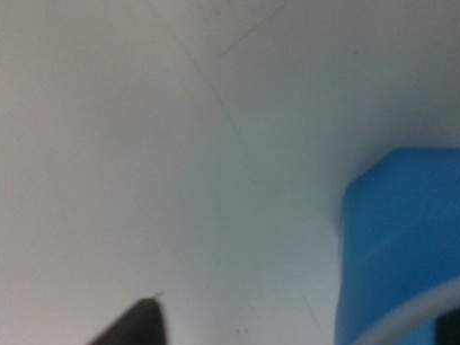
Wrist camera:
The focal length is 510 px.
[request] How far off are the gripper fingertips from the cup seen at (453, 236)?
A. 2.9cm
B. 6.2cm
C. 4.2cm
D. 2.0cm
[reply] C
